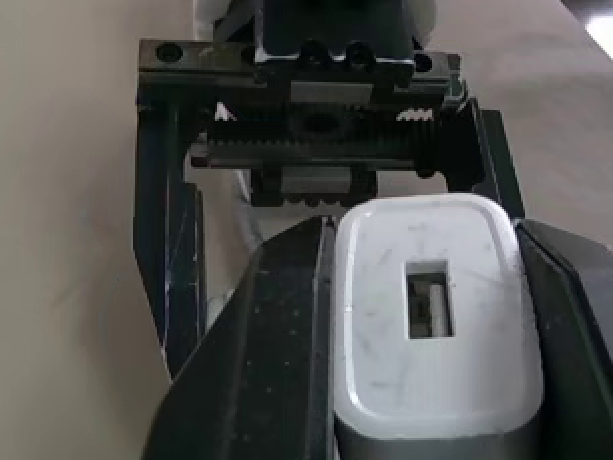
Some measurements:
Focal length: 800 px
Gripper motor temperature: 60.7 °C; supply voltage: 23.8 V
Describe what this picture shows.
A black robotic gripper holds a white object with rounded corners and a small rectangular opening, above a plain beige-grey surface.
Tell me the distance from the viewpoint to the white charger @ (x=433, y=406). Use a full sentence.
The camera sees the white charger @ (x=433, y=406) at a depth of 7.7 cm.
Do you think pixel (x=485, y=422) or pixel (x=433, y=225) is closer to the camera? Use a full sentence.
Of pixel (x=485, y=422) and pixel (x=433, y=225), the camera is closer to pixel (x=485, y=422).
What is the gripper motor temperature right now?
60.7 °C
distance camera pixel (x=531, y=87)
Use a full sentence.
The distance from the camera to pixel (x=531, y=87) is 29.5 cm.
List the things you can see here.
Black gripper, white rounded object, beige-grey surface
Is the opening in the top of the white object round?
No, it's rectangular.
Pixel (x=141, y=97) is how far from the camera? Use a full sentence.
The depth of pixel (x=141, y=97) is 17.4 cm.
